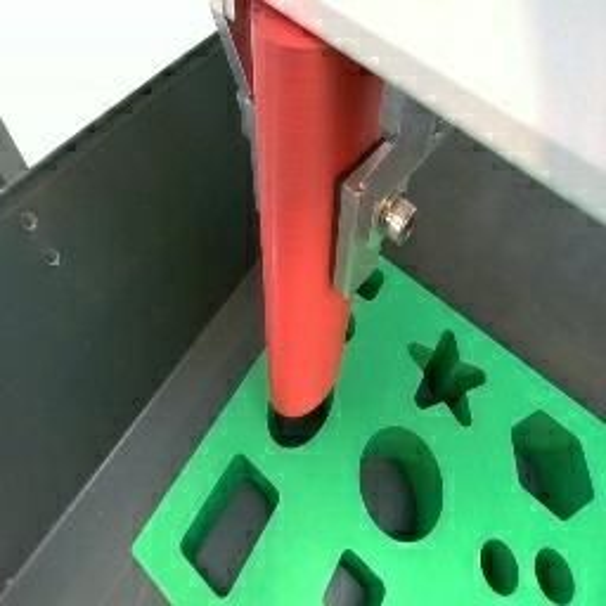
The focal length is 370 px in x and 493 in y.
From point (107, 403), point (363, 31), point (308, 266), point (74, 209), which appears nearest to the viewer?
point (363, 31)

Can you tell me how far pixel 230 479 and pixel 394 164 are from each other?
0.194 metres

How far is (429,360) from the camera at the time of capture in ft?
0.962

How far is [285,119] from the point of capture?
10.2 cm

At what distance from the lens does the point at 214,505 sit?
9.36 inches

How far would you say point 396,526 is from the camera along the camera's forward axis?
0.262 metres

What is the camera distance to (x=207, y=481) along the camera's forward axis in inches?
8.70

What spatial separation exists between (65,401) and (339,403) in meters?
0.178

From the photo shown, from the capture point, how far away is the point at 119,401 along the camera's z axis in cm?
26.9

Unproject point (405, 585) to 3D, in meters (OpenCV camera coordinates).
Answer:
(0.061, 0.118, 0.204)

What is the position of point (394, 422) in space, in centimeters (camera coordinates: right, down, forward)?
(6.5, 5.9, 24.4)

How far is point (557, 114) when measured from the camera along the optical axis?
2.41 inches

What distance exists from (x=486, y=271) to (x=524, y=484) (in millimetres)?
126

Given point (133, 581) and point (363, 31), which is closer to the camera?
point (363, 31)

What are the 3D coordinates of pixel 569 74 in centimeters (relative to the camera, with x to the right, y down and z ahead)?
(4.5, -2.8, 6.0)

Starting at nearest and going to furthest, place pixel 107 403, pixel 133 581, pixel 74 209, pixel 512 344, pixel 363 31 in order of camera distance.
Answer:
pixel 363 31 → pixel 74 209 → pixel 133 581 → pixel 107 403 → pixel 512 344

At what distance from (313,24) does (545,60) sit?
0.161ft

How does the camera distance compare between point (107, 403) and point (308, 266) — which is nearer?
point (308, 266)

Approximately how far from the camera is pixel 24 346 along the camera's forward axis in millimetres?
208

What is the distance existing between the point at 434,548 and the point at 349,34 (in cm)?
21.3

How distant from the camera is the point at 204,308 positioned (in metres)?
0.315
